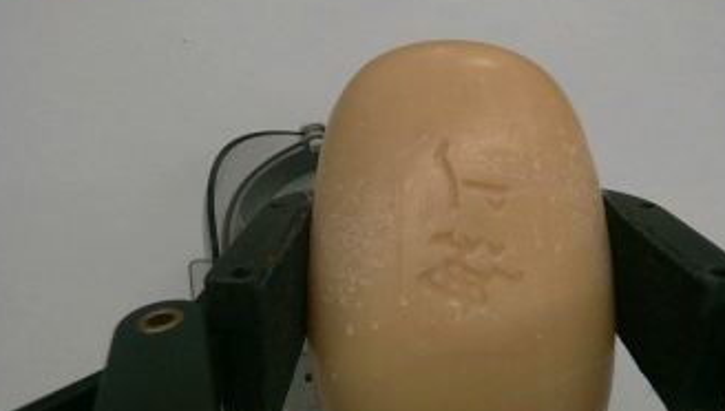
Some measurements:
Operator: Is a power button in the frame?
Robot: No
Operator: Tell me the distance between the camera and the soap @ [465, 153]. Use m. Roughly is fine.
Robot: 0.08 m
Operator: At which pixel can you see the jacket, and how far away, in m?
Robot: Not in this picture
